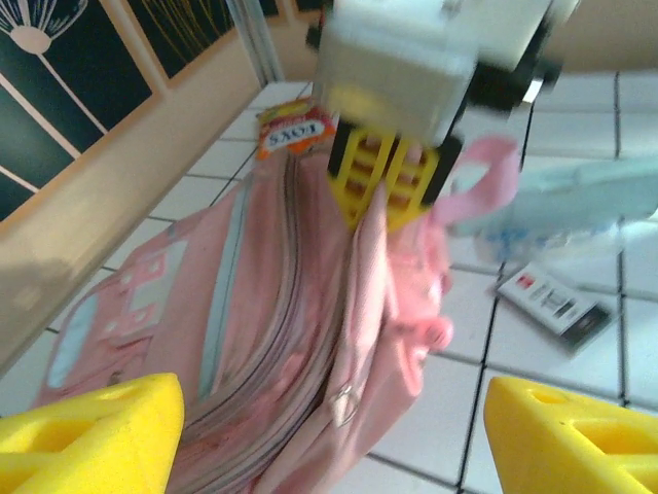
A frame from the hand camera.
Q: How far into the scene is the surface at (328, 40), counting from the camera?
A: In this image, the depth of the surface at (328, 40) is roughly 11.0cm.
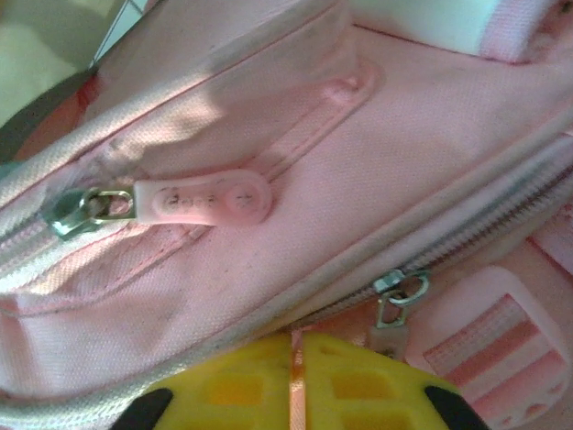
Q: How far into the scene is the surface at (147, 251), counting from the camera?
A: In this image, the depth of the surface at (147, 251) is roughly 9.1cm.
